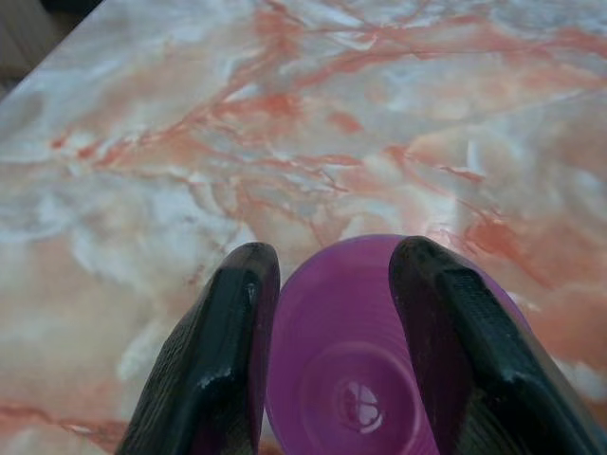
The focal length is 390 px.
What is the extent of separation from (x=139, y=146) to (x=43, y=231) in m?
0.081

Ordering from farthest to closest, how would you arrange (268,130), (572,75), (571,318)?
(572,75), (268,130), (571,318)

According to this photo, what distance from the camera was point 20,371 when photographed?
0.179 m

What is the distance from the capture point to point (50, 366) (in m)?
0.180

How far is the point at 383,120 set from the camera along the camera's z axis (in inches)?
11.21

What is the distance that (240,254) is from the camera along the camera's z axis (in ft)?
0.287

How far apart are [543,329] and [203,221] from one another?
192 millimetres

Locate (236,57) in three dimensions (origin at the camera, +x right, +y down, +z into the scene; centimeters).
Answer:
(-5.9, -14.7, 32.9)

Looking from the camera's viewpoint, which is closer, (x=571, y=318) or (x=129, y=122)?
(x=571, y=318)

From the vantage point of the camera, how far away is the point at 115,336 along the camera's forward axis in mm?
188

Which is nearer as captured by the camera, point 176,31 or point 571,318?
point 571,318

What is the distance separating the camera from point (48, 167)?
252mm

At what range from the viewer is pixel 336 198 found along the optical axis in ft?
0.788

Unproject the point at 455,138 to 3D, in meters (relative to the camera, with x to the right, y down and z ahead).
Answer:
(0.107, -0.064, 0.274)

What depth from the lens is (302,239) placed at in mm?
222

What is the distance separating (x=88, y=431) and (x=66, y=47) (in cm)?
31.5

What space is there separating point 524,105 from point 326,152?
167 millimetres

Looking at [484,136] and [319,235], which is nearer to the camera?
[319,235]

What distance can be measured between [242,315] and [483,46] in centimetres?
37.6

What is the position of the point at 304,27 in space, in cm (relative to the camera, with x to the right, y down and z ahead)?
(-0.1, -18.8, 36.0)

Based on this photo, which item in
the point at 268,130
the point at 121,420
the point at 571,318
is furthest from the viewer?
the point at 268,130

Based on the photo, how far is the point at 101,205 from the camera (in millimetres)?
234
